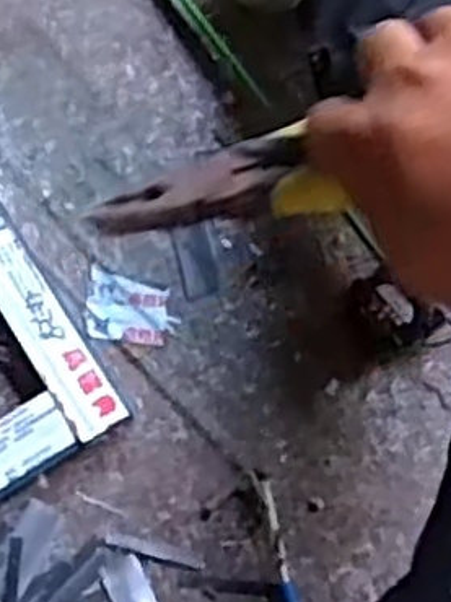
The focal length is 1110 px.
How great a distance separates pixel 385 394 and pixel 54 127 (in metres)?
0.363

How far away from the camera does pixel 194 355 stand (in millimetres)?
907

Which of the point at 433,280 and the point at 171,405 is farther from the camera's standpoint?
the point at 171,405

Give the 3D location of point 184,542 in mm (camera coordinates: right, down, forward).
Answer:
(-32, 188, 868)

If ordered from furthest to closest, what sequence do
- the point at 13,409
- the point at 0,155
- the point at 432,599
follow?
the point at 0,155, the point at 13,409, the point at 432,599

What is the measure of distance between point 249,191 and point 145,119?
533 millimetres

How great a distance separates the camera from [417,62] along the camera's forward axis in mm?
386

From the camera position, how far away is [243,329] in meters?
0.908

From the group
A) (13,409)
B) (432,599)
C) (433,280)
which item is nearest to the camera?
(433,280)

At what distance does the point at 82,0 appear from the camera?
1.004m

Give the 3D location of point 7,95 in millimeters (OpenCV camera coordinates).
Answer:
(-193, -183, 968)

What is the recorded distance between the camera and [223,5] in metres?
1.017

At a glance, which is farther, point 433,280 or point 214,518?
point 214,518

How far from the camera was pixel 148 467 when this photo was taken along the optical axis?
88.6 cm

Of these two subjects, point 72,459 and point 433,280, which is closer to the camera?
point 433,280

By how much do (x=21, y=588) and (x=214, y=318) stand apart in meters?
0.261

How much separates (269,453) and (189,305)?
137 millimetres

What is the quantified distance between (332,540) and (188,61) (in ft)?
1.432

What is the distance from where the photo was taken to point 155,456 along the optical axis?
0.889 meters

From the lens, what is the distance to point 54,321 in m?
0.877

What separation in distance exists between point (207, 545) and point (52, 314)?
0.718ft

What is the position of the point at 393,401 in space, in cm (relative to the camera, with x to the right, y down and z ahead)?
(13.5, 8.1, 90.9)

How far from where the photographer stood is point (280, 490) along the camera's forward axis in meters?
0.890
